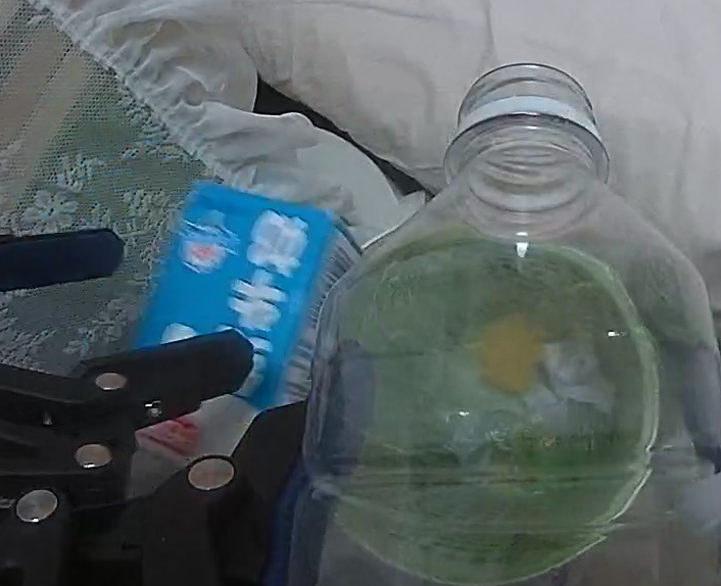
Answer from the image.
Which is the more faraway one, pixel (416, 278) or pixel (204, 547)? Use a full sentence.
Of pixel (416, 278) and pixel (204, 547), the more distant from the viewpoint is pixel (416, 278).
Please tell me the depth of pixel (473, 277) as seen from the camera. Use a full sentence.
The z-distance from the camera to pixel (473, 277) is 9.4 centimetres.
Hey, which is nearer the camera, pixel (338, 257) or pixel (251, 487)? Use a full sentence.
Pixel (338, 257) and pixel (251, 487) differ in depth, and the closer of them is pixel (251, 487).
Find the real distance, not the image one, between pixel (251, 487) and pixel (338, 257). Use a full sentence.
The actual distance between pixel (251, 487) and pixel (338, 257) is close to 15.2 centimetres.
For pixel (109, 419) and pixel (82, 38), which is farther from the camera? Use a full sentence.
Looking at pixel (109, 419) and pixel (82, 38), the one further back is pixel (82, 38).
